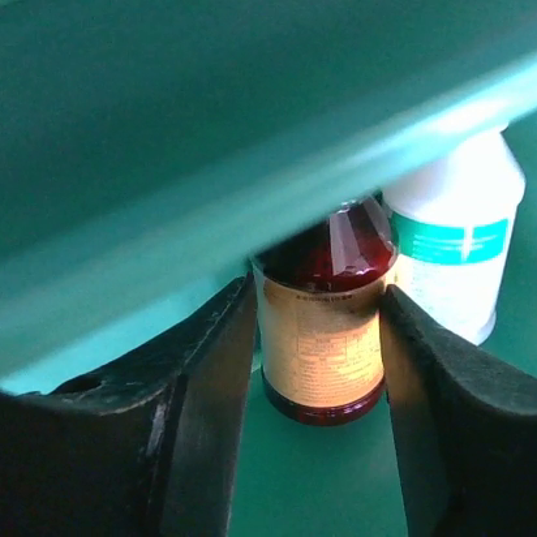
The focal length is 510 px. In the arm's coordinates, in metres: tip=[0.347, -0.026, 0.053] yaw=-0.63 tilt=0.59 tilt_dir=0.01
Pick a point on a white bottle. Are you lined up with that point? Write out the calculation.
White bottle: pixel (454, 207)
Going straight down, the gripper lands at: (315, 292)
Offset right in the picture ≈ 0.042 m
Offset up in the picture ≈ 0.022 m
Picture right, in the arm's axes = (cos(yaw), sin(yaw)) = (cos(-0.63), sin(-0.63)) = (0.808, -0.589)
Picture up, in the arm's axes = (-sin(yaw), cos(yaw)) = (0.589, 0.808)
Move = offset right · picture right + offset up · picture up = 0.042 · (0.808, -0.589) + 0.022 · (0.589, 0.808) = (0.047, -0.007) m
Goal = tip + move = (0.347, -0.026) + (0.047, -0.007) = (0.394, -0.033) m
Length of the move = √(0.047² + (-0.007)²) = 0.048 m
Lined up (within 0.02 m)? 0.048 ≥ 0.02, so no
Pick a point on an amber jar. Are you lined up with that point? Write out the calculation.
Amber jar: pixel (321, 282)
Going straight down, the gripper lands at: (315, 292)
Offset right in the picture ≈ -0.003 m
Offset up in the picture ≈ 0.010 m
Picture right, in the arm's axes = (cos(yaw), sin(yaw)) = (cos(-0.63), sin(-0.63)) = (0.808, -0.589)
Picture up, in the arm's axes = (-sin(yaw), cos(yaw)) = (0.589, 0.808)
Move = offset right · picture right + offset up · picture up = -0.003 · (0.808, -0.589) + 0.010 · (0.589, 0.808) = (0.003, 0.010) m
Goal = tip + move = (0.347, -0.026) + (0.003, 0.010) = (0.350, -0.016) m
Length of the move = √(0.003² + 0.010²) = 0.010 m
Lined up (within 0.02 m)? 0.010 < 0.02, so yes
